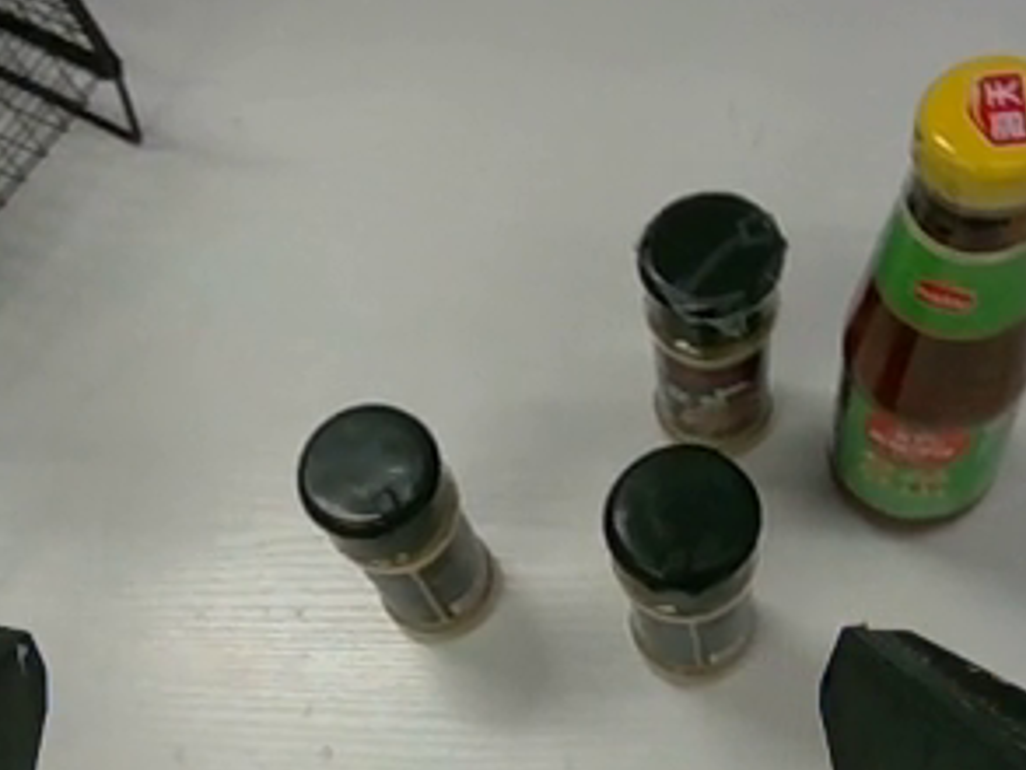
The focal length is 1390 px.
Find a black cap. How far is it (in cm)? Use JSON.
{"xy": [684, 523], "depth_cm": 35.8}
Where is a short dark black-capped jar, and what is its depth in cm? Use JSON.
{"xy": [379, 488], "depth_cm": 37.7}
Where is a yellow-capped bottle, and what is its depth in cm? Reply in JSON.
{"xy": [947, 327], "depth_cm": 33.8}
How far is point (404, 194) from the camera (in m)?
0.541
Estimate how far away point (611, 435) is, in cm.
48.3
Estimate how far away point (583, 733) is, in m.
0.445
